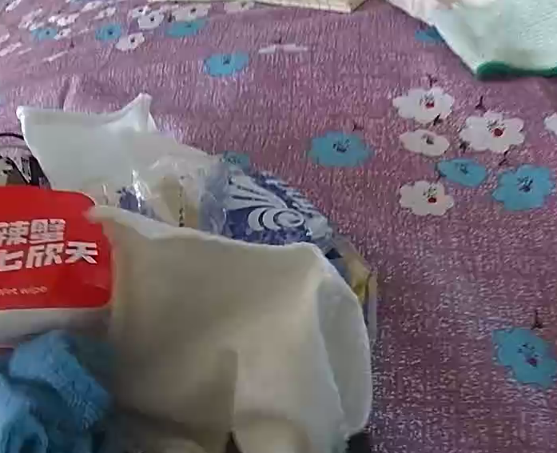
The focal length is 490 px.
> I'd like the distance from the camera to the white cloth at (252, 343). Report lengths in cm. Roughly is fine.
~10 cm
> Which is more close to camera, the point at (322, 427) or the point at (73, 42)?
The point at (322, 427)
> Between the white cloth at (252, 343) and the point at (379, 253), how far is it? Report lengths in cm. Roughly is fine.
~8 cm
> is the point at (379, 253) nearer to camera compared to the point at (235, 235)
No
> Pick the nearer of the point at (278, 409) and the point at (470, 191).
The point at (278, 409)
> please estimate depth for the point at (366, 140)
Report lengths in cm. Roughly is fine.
~21 cm
